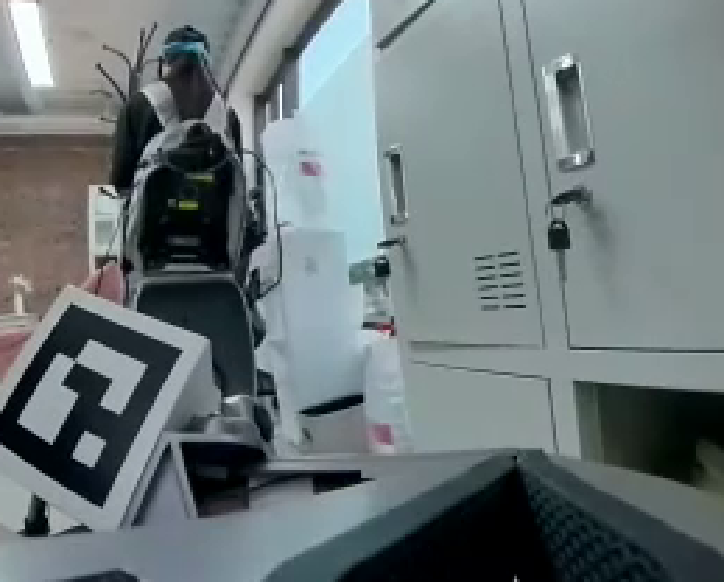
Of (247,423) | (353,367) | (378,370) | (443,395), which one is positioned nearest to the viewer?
(247,423)

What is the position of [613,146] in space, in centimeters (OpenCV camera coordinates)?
(19.2, -11.4, 27.8)

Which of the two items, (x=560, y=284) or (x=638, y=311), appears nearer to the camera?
(x=638, y=311)

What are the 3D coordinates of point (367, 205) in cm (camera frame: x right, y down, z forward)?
(1.8, -43.2, 218.4)

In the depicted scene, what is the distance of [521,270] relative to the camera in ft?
1.272

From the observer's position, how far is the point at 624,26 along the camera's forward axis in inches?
9.81

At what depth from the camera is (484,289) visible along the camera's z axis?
0.438 metres

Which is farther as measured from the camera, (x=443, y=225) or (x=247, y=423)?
(x=443, y=225)

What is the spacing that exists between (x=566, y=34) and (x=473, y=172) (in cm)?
17.3

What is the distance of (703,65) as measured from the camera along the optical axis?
0.199m

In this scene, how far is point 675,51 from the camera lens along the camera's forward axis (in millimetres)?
216

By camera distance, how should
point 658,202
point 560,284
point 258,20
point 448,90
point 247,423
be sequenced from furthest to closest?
1. point 258,20
2. point 448,90
3. point 560,284
4. point 658,202
5. point 247,423

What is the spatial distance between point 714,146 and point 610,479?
25.6 centimetres

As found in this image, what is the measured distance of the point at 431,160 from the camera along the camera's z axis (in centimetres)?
49.5

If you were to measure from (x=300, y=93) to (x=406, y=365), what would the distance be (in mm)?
2909

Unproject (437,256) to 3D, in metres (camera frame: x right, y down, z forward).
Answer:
(0.088, -0.041, 0.503)

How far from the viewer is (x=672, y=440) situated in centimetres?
45.2

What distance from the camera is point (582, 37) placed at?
0.287 meters

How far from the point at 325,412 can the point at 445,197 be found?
1011mm

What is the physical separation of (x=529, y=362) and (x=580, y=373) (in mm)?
61

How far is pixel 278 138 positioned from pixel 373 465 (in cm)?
166.0

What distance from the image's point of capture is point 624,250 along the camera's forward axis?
0.283m

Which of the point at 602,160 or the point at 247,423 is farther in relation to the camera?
the point at 602,160
